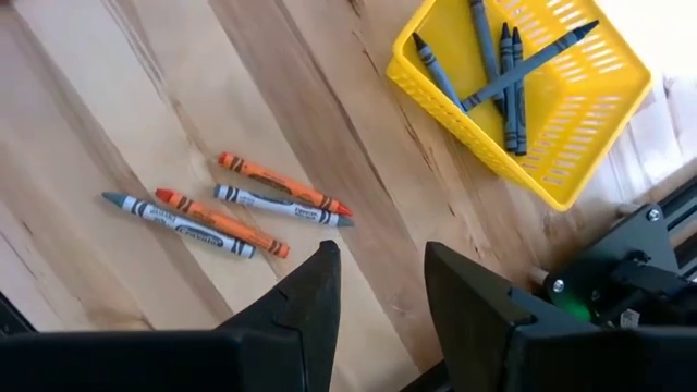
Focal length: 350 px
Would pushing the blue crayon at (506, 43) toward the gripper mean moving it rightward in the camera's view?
No.
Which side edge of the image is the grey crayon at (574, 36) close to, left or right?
Right.
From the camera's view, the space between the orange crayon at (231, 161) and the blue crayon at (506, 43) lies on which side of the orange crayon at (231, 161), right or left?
Right.
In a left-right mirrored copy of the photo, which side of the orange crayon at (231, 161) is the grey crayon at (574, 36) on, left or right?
Left.
